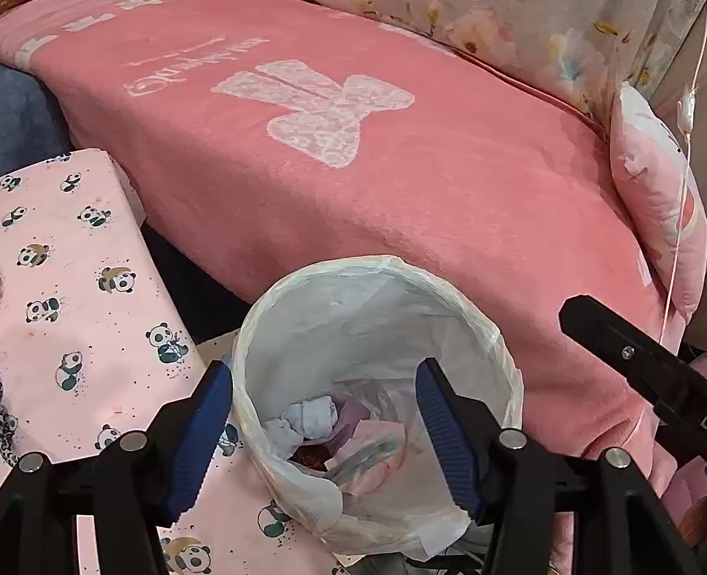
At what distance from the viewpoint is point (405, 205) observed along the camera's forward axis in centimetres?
37.7

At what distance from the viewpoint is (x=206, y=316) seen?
0.562m

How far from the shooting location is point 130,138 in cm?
41.1

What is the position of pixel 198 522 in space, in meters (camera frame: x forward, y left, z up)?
(0.199, 0.098, -0.156)

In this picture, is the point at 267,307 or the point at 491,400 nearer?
the point at 267,307

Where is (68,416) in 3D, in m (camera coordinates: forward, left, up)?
(0.205, 0.202, -0.097)

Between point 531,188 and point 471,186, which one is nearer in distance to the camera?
point 471,186

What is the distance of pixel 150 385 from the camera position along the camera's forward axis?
0.242 meters

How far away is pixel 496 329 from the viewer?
34.3 cm

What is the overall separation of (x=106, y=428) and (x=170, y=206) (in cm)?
33.7

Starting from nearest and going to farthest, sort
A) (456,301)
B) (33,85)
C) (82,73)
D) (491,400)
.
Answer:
(491,400), (456,301), (82,73), (33,85)

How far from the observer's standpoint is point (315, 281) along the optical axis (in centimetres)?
33.4

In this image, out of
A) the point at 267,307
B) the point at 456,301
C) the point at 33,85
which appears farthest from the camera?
the point at 33,85

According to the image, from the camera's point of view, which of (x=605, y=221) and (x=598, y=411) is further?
(x=605, y=221)

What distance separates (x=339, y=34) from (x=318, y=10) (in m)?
0.200

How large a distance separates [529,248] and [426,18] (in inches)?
27.05

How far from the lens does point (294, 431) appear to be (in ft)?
1.406

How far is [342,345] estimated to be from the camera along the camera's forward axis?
1.452ft

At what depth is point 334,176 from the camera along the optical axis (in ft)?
1.221

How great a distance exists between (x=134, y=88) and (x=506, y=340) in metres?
0.540

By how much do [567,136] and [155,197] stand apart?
0.760 meters

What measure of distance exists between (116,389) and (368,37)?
771mm

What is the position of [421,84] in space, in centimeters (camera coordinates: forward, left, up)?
(58.0, -12.2, 34.6)
